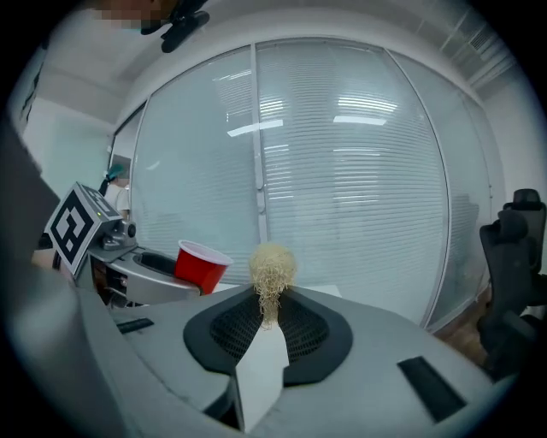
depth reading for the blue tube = not found
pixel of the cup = 201,265
